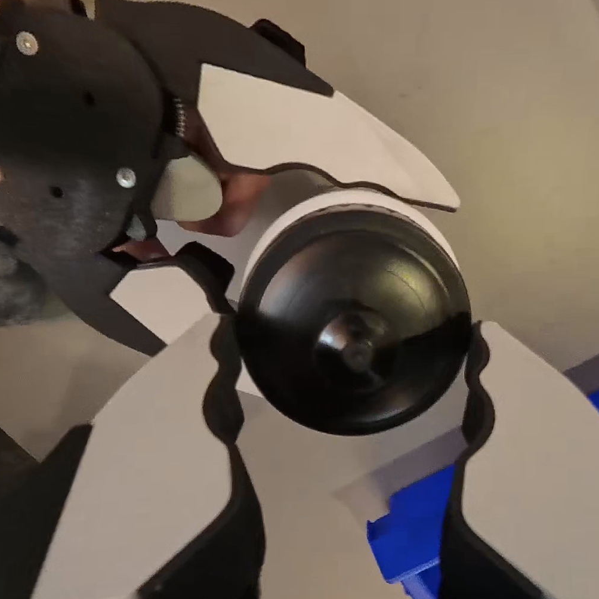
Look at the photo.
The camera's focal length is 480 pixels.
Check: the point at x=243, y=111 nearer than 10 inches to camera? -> yes
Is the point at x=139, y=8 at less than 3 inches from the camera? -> no
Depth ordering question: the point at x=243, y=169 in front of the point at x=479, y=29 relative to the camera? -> yes
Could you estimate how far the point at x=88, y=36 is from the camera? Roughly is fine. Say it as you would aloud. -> six inches
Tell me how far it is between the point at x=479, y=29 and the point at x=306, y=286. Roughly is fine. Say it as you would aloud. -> ten inches
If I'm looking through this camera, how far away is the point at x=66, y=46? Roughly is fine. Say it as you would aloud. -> six inches
